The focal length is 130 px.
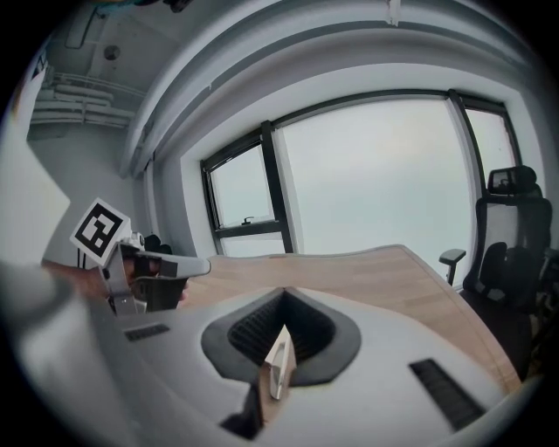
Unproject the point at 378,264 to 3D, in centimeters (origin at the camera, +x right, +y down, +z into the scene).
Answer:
(38.4, 17.4, 44.2)

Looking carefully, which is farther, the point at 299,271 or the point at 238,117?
the point at 238,117

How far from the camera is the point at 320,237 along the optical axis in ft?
3.443

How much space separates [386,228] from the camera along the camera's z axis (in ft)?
2.705

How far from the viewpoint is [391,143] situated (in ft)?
2.317

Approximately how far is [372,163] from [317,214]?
22.29 inches

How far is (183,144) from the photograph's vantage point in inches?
42.96

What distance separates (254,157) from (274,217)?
613 mm

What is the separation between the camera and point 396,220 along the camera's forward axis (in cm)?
78.5

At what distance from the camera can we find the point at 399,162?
27.94 inches

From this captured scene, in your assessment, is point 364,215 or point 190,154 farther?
point 190,154

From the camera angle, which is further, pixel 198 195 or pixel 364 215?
pixel 198 195

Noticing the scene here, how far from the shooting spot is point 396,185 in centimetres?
75.0

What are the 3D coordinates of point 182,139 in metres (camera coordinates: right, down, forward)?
(-1.099, -0.904, 1.102)

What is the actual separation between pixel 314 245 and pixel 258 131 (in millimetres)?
1125

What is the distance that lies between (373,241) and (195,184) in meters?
1.811

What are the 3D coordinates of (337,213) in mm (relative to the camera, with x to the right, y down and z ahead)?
(425, -61, 965)

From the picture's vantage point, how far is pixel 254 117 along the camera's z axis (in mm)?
891

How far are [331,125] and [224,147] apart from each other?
1057mm

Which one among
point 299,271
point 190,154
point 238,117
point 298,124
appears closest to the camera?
point 299,271

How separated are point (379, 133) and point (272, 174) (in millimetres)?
892

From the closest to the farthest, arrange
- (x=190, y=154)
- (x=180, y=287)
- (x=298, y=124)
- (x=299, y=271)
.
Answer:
(x=180, y=287), (x=299, y=271), (x=298, y=124), (x=190, y=154)

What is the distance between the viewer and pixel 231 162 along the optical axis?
4.191 ft
